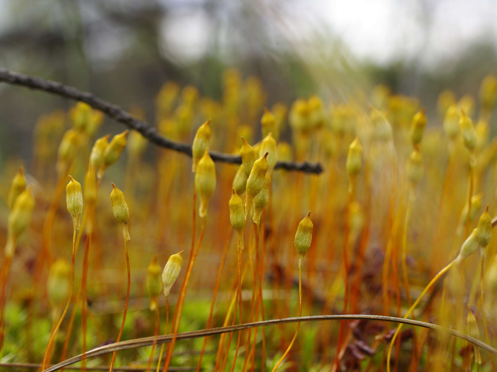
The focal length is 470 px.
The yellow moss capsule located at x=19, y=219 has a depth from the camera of 0.045 m.
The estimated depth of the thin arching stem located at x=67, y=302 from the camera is 0.049 m.
